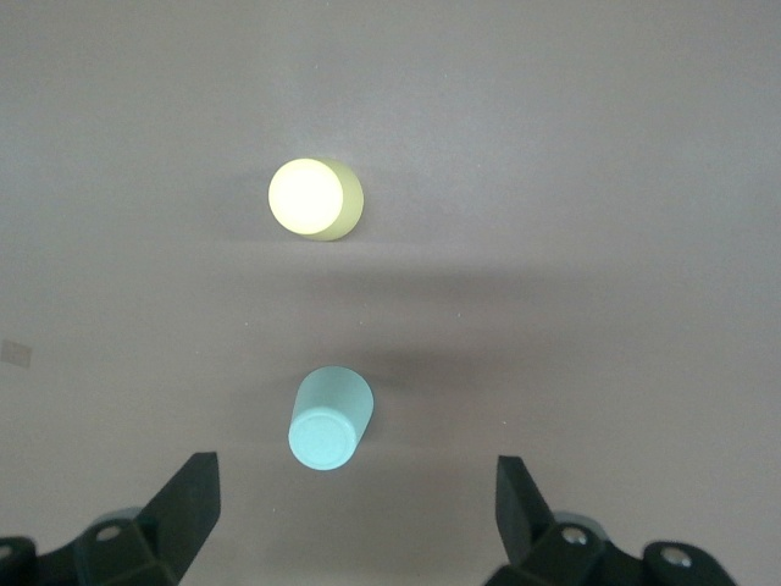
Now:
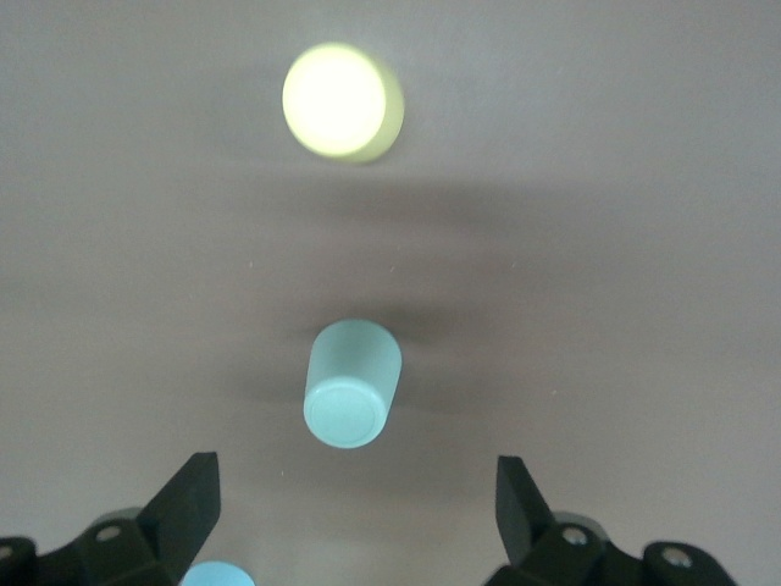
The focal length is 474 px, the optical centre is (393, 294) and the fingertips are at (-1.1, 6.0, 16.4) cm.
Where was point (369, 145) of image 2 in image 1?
[333, 226]
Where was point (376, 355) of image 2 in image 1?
[350, 392]
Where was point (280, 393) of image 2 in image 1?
[268, 431]
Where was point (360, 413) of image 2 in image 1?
[335, 438]
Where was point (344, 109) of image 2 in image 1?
[313, 201]
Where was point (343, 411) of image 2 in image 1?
[321, 437]
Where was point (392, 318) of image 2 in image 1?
[365, 364]
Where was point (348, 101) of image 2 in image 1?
[315, 196]
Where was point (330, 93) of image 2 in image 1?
[302, 191]
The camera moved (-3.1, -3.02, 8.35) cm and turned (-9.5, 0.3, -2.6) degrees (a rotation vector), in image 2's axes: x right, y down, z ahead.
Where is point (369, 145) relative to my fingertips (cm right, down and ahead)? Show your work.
Same point in image 1: (333, 226)
Lens distortion: small
Corrected for the turn = (333, 226) rotated by (9.5, -0.3, 2.6) degrees = (333, 140)
Parallax in x = 333 - 369 = -36 px
Pixels from centre = 333 - 393 = -60 px
Depth = (focal length * move right - pixels from centre * move ahead) / parallax = (474 * (-3.1) - (-60) * 8.35) / (-36) = (-1469.4 - (-501)) / (-36) = -968.4 / (-36) = 26.9 cm
Right of the camera = (x - centre x) * depth / focal length = (369 - 393) * 26.9 / 474 = -1.4 cm
Down from the camera = (y - centre y) * depth / focal length = (145 - 294) * 26.9 / 474 = -8.5 cm
From the fingertips = (right, down, depth) - fingertips = (-1.4, -8.5, 26.9) - (-1.1, 6.0, 16.4) = (-0.3, -14.5, 10.5) cm
Between the fingers? no
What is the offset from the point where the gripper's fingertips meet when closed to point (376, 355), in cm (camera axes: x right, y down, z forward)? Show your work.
Same point in image 1: (350, 392)
Lens distortion: small
Corrected for the turn = (350, 392) rotated by (9.5, -0.3, 2.6) degrees = (346, 310)
Parallax in y = 310 - 355 = -45 px
Pixels from centre = 310 - 294 = 16 px
Depth = (focal length * move down - pixels from centre * move ahead) / parallax = (474 * (-3.02) - 16 * 8.35) / (-45) = (-1431.48 - 133.6) / (-45) = -1565.08 / (-45) = 34.8 cm
Right of the camera = (x - centre x) * depth / focal length = (376 - 393) * 34.8 / 474 = -1.2 cm
Down from the camera = (y - centre y) * depth / focal length = (355 - 294) * 34.8 / 474 = 4.5 cm
From the fingertips = (right, down, depth) - fingertips = (-1.2, 4.5, 34.8) - (-1.1, 6.0, 16.4) = (-0.1, -1.5, 18.4) cm
Between the fingers? no
